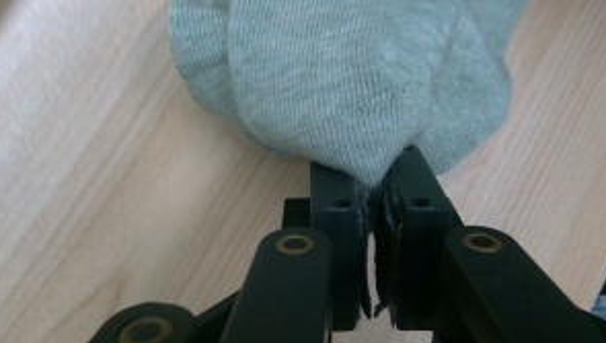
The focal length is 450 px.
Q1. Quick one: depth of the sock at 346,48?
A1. 7.9 cm

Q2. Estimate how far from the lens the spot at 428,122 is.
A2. 9.0 cm

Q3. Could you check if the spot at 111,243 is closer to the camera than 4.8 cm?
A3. No

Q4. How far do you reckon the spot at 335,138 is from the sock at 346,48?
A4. 1.6 cm

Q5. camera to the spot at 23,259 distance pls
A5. 10.1 cm

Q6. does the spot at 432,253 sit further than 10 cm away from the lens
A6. No

